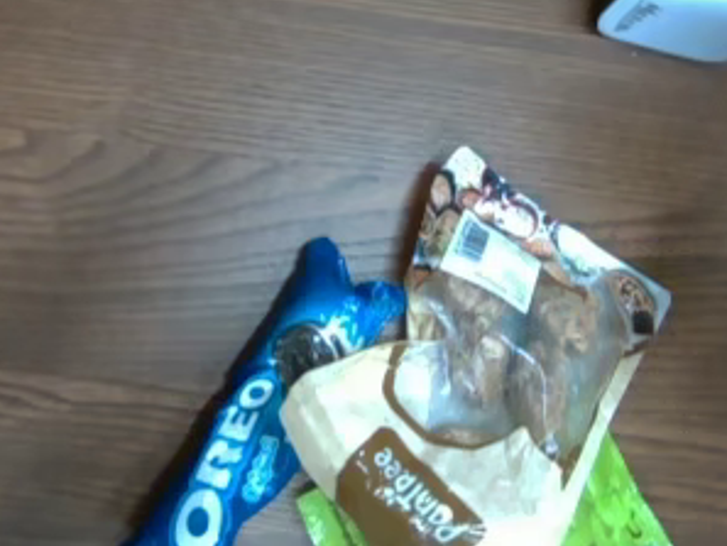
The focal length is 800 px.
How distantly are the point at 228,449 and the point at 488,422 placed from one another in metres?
0.13

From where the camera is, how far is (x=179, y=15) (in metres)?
0.42

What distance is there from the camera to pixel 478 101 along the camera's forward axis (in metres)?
0.45

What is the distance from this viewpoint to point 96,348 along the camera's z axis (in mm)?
403

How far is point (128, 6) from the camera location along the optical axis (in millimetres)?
414

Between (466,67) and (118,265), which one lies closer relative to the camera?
(118,265)

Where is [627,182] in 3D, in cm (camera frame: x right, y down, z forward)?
(15.1, -5.3, 46.5)

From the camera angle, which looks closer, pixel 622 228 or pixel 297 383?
pixel 297 383

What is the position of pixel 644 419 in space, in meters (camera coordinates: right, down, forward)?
(0.155, 0.081, 0.459)

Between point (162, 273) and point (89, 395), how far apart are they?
0.07 metres

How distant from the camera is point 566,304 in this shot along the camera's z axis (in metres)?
0.42

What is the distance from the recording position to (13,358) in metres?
0.40

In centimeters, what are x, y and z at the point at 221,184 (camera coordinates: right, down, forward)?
(-7.7, -4.7, 41.9)

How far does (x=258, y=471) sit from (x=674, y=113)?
1.022 feet

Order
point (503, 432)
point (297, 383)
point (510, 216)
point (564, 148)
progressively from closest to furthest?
point (297, 383) → point (503, 432) → point (510, 216) → point (564, 148)

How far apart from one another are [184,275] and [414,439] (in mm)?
143

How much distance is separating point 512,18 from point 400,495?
0.27 m

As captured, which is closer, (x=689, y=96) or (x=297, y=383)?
(x=297, y=383)

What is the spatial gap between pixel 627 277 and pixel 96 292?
0.28 meters

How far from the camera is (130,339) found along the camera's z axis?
1.334 ft

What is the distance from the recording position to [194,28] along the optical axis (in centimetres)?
42.1

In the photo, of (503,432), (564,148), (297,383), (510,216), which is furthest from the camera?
(564,148)

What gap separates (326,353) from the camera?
0.39 metres
